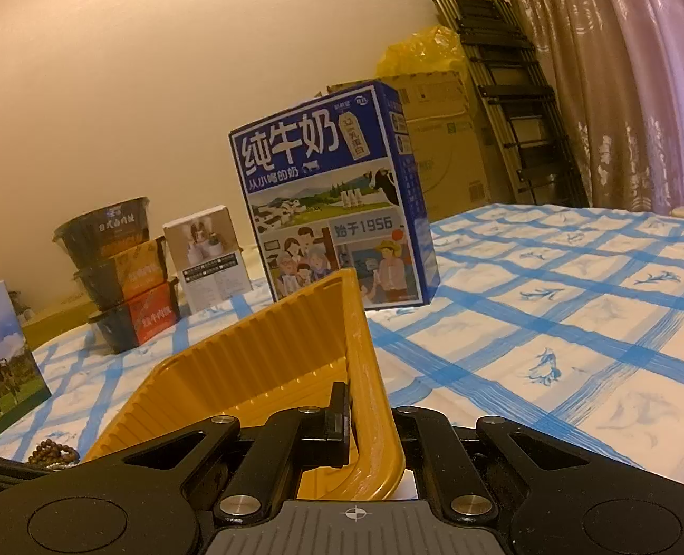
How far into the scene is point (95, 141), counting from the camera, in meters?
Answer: 1.102 m or so.
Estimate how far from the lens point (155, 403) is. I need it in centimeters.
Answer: 27.3 cm, roughly.
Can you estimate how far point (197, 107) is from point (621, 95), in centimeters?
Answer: Estimated: 164.5 cm.
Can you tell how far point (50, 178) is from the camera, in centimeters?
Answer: Looks like 105.7 cm.
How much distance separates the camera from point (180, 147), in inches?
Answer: Somewhere near 47.7 in.
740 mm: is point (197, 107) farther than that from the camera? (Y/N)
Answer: Y
